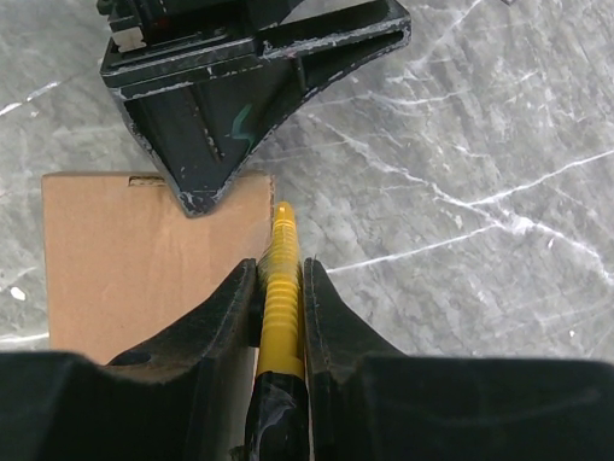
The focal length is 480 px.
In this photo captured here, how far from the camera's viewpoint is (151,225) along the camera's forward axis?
0.692ft

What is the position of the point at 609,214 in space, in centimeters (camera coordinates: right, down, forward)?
(23.8, -1.3, 37.6)

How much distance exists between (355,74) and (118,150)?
0.15 metres

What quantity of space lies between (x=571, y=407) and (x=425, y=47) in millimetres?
313

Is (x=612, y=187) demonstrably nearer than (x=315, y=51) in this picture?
No

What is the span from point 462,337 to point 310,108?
19.5 cm

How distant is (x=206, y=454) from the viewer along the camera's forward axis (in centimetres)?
6.5

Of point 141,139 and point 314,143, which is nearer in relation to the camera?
point 141,139

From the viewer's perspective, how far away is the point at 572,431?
0.03m

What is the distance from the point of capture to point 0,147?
241mm

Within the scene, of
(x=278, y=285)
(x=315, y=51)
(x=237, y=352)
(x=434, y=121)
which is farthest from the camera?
(x=434, y=121)

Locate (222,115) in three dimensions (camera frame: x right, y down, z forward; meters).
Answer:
(-0.032, -0.044, 0.178)

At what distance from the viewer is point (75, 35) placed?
24.5 centimetres

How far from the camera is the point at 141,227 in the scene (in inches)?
8.25

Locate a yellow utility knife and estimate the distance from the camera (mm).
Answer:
(281, 287), 126 mm

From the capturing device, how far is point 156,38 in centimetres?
15.3

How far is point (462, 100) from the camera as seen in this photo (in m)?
0.32

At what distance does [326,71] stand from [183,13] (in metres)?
0.05
